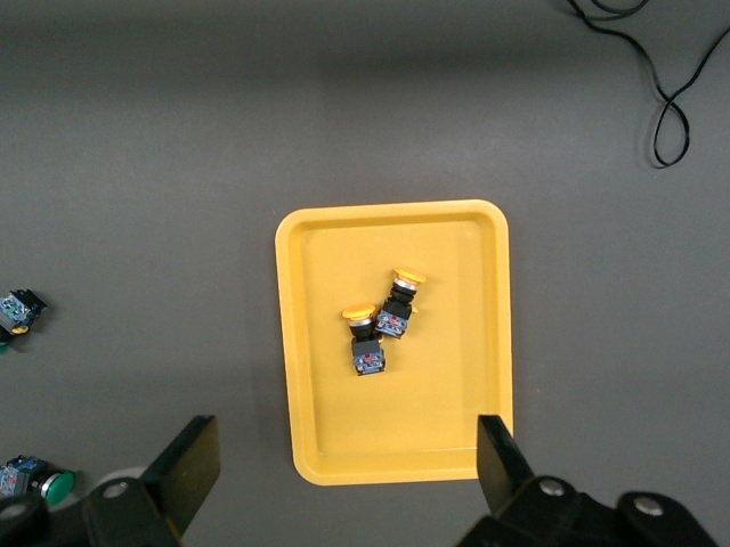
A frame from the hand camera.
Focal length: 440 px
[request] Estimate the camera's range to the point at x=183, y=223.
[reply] 21.3 inches
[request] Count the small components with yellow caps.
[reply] There are two components with yellow caps.
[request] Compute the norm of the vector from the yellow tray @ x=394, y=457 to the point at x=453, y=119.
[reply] 16.6 inches
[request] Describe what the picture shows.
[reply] A shallow yellow tray holding two small push-button-like parts sits on a grey surface, with similar green-capped parts at the left, a black cable at the upper right and dark gripper fingers along the bottom edge.
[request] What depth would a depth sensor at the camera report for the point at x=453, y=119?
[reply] 20.4 inches
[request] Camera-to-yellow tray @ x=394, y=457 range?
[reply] 22.0 inches
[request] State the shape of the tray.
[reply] Rectangular with rounded corners
